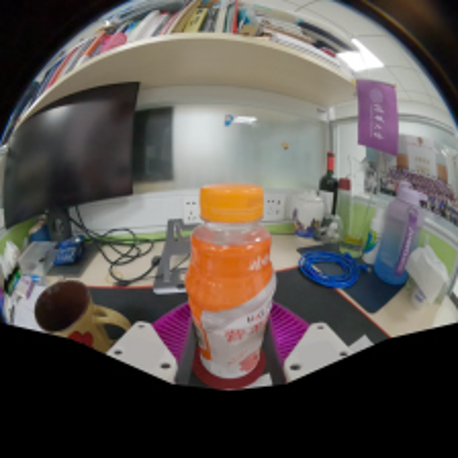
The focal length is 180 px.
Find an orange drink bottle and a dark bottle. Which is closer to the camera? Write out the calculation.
Orange drink bottle: pixel (232, 281), depth ≈ 8.8 cm
Dark bottle: pixel (328, 185), depth ≈ 52.2 cm
Depths: 8.8 < 52.2
Answer: orange drink bottle
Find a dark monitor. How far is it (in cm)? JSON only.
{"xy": [101, 129], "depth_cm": 30.5}
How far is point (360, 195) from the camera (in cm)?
40.4
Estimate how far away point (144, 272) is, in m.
0.354
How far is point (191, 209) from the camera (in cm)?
50.3
